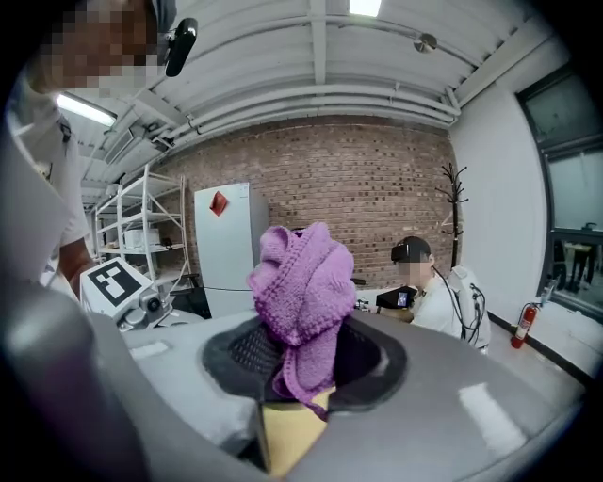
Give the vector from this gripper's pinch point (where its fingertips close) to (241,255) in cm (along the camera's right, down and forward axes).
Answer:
(-48.7, 9.5, 91.3)

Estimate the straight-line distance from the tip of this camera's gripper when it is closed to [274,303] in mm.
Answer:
34

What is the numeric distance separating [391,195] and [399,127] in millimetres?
948

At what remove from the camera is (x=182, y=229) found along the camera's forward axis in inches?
61.83

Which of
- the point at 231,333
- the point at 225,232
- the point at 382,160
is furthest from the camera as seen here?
the point at 382,160

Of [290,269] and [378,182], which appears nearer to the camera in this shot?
[290,269]

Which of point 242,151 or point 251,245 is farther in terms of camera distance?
point 242,151

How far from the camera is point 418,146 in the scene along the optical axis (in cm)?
135.2

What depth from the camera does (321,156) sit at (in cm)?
148.2

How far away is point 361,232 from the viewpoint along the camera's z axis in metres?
1.522

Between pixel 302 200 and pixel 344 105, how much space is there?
1198 mm

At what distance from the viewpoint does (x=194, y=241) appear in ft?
5.540

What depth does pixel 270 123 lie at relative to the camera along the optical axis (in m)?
1.488

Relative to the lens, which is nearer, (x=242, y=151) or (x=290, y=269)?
(x=290, y=269)

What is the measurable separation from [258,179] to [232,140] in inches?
28.28

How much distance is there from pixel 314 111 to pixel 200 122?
1.349 m

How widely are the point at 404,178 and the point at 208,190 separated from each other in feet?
6.576

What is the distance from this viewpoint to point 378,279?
155.1 cm

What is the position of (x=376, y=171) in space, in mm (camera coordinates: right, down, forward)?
(789, -730, 1443)

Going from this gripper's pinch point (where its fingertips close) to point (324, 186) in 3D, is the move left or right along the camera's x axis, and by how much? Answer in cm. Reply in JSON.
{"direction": "right", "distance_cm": 20.3}

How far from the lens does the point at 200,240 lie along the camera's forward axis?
3.327ft

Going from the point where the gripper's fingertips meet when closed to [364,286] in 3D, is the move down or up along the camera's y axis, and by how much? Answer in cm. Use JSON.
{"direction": "down", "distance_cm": 54.8}

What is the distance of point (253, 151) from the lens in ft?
5.031

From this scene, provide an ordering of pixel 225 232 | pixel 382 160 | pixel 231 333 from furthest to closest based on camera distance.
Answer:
pixel 382 160 > pixel 225 232 > pixel 231 333

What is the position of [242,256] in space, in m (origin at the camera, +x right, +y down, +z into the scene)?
(-0.486, 0.155, 1.020)

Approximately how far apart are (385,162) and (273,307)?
73.48 inches

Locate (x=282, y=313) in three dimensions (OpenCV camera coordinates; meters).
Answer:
(-0.014, 0.045, 0.076)
